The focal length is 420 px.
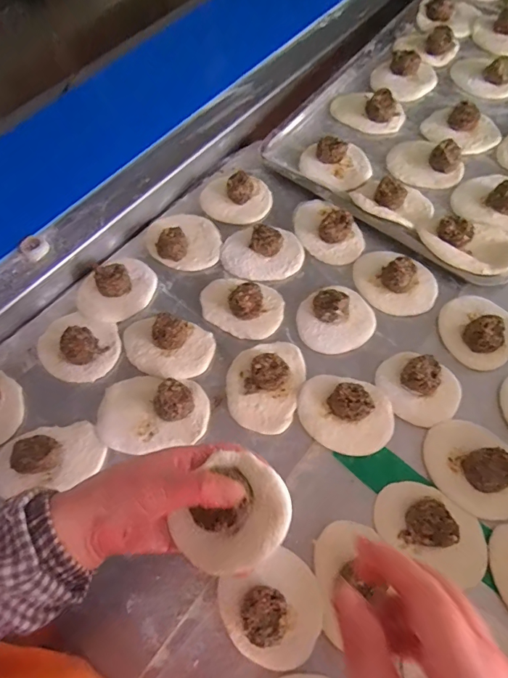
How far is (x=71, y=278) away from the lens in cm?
54.0

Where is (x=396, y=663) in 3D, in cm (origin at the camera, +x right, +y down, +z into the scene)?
(6.2, 14.2, 18.4)

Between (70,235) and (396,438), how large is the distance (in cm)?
45.7

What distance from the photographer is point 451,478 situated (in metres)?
0.409

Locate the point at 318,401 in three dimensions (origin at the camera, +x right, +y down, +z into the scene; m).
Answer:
(0.069, 0.066, 0.448)

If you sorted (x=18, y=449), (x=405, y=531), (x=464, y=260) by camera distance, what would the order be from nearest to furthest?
(x=18, y=449) → (x=405, y=531) → (x=464, y=260)

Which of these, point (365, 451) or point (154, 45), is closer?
point (365, 451)

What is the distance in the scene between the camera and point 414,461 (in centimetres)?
42.4

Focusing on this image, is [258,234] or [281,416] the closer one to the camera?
[281,416]

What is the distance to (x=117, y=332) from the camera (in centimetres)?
50.0

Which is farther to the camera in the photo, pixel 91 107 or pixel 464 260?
pixel 91 107

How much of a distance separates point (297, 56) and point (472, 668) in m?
0.815

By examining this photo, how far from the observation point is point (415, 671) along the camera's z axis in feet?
0.590

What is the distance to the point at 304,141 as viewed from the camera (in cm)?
65.8

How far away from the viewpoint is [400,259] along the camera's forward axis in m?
0.503

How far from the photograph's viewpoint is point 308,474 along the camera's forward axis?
423 millimetres

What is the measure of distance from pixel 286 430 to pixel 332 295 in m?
0.160

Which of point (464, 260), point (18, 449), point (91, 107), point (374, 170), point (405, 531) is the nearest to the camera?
point (18, 449)

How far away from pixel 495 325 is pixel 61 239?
0.522m

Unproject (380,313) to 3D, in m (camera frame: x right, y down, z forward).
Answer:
(0.151, -0.030, 0.501)

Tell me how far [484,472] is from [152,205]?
0.506 meters

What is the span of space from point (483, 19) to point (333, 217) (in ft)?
1.668

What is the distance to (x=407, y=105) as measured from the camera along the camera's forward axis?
661mm
